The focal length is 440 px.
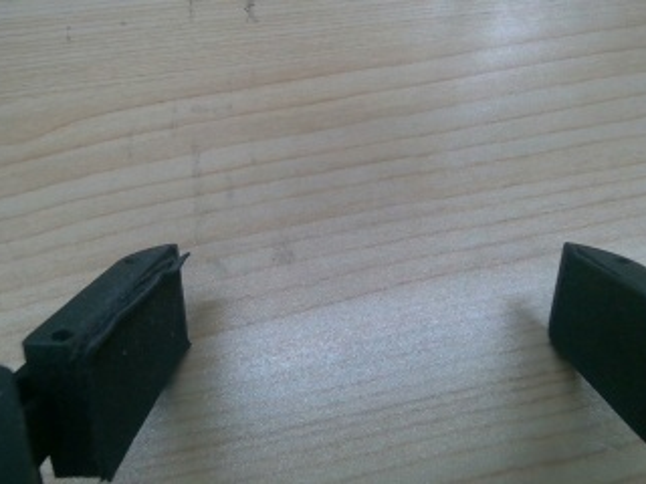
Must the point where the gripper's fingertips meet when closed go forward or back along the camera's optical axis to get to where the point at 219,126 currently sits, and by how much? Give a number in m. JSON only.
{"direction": "forward", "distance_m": 0.020}

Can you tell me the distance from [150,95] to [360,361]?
0.343 feet

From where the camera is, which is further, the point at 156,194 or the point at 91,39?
the point at 91,39

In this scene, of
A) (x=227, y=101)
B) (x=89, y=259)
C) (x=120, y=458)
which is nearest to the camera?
(x=120, y=458)

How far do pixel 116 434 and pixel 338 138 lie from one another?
0.096m

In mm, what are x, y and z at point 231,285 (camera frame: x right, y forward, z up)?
(-23, 111, -11)

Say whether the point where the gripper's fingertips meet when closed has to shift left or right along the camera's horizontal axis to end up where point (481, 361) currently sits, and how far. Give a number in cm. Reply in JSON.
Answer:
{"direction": "right", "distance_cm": 2.7}

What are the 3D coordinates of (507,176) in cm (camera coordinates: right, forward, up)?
(5.3, 12.5, 1.9)

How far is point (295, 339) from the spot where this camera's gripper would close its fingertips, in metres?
0.025

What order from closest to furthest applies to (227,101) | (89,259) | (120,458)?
(120,458) < (89,259) < (227,101)

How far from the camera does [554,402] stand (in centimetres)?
9.8

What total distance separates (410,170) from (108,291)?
86mm

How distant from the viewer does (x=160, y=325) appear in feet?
0.255

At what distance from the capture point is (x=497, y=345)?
10.4 centimetres

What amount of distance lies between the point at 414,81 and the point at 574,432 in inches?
4.19

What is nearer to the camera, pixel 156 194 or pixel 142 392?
pixel 142 392

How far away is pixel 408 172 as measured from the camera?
125 mm

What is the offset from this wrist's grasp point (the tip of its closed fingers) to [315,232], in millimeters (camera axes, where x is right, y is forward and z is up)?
(-12, 4, 9)

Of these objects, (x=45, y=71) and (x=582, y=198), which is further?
(x=45, y=71)

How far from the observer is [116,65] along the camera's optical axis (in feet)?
0.473

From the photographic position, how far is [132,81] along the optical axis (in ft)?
0.463

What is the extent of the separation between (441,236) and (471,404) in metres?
0.042

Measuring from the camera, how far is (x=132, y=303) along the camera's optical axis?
0.224 feet

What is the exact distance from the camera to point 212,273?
11.2 centimetres

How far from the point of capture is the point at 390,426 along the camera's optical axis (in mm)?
96

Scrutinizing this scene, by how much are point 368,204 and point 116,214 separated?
7.0cm

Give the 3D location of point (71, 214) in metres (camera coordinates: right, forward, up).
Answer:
(-0.070, 0.120, 0.008)
